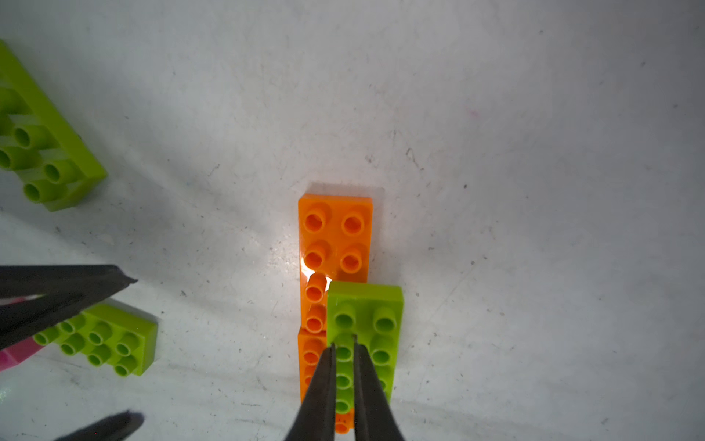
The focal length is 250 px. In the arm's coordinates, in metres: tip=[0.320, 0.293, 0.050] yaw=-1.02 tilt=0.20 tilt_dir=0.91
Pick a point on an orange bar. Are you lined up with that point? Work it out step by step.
Orange bar: pixel (333, 236)
Where the gripper would land: (349, 339)
Error right in the image: about -0.009 m
Error up in the image: about 0.039 m
Image right, in the arm's axes = (cos(yaw), sin(yaw)) = (cos(-1.02), sin(-1.02)) = (0.523, -0.852)
Image up, in the arm's axes = (-sin(yaw), cos(yaw)) = (0.852, 0.523)
Move = error right * image right + error up * image up = -0.009 * (0.523, -0.852) + 0.039 * (0.852, 0.523) = (0.029, 0.028) m
New position = tip + move = (0.320, 0.293) + (0.029, 0.028) = (0.349, 0.321) m
Distance to move = sqrt(0.029^2 + 0.028^2) = 0.040 m
Lined up (within 0.02 m)? 0.040 >= 0.02, so no
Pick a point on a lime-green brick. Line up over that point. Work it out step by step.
Lime-green brick: pixel (381, 305)
Where the gripper would land: (349, 339)
Error right in the image: about 0.013 m
Error up in the image: about 0.015 m
Image right, in the arm's axes = (cos(yaw), sin(yaw)) = (cos(-1.02), sin(-1.02)) = (0.523, -0.852)
Image up, in the arm's axes = (-sin(yaw), cos(yaw)) = (0.852, 0.523)
Move = error right * image right + error up * image up = 0.013 * (0.523, -0.852) + 0.015 * (0.852, 0.523) = (0.020, -0.003) m
New position = tip + move = (0.320, 0.293) + (0.020, -0.003) = (0.340, 0.290) m
Distance to move = sqrt(0.020^2 + (-0.003)^2) = 0.02022 m
Lined up to begin with (within 0.02 m)? 0.02022 >= 0.02, so no
